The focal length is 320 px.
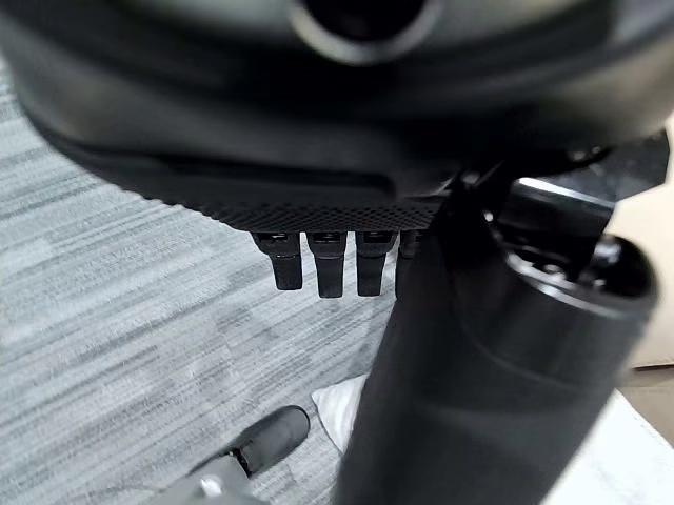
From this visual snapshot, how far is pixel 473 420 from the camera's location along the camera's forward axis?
0.059 meters

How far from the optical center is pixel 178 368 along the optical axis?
0.566 metres

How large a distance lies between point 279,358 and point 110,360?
11.36 inches

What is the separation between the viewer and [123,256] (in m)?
0.616

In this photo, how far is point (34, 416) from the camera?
0.510 metres

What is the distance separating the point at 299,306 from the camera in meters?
0.646

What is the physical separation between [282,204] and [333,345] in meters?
0.586

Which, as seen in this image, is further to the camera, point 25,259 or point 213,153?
point 25,259

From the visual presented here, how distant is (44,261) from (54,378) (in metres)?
0.217

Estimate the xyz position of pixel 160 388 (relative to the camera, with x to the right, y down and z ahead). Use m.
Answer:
(-0.332, 0.214, 0.552)

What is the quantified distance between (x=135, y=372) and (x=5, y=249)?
346mm

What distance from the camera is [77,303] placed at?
57.5 centimetres

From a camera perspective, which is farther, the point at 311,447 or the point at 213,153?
the point at 311,447

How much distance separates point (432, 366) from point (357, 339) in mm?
597

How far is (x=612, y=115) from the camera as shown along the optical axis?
46mm

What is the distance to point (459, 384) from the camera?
58 mm

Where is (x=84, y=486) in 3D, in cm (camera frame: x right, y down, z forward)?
(-41.7, 34.5, 48.8)

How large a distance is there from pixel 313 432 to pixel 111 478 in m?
0.321

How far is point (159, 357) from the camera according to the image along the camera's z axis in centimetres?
56.8

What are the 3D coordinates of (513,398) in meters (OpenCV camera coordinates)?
(0.028, 0.023, 0.055)
